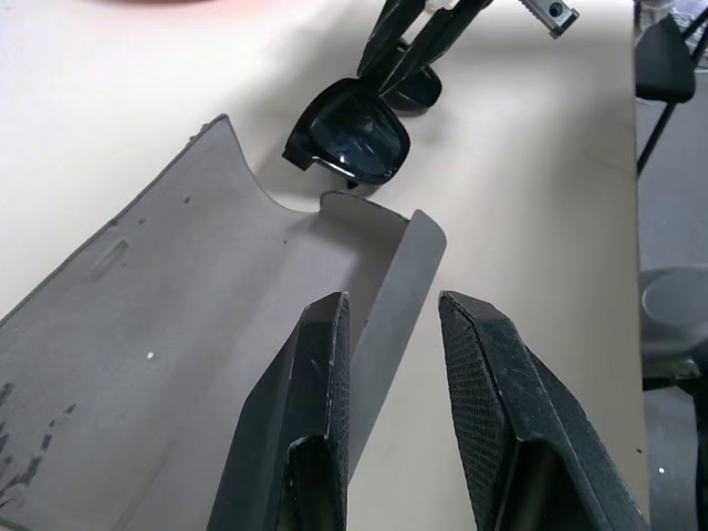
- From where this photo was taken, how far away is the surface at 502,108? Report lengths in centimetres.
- 26.6 centimetres
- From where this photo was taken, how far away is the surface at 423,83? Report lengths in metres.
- 0.255 metres
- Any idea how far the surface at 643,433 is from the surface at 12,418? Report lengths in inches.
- 8.7 inches
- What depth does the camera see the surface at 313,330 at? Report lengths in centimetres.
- 7.9 centimetres
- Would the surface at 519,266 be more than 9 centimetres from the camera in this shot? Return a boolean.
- True
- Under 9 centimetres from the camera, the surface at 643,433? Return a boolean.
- False
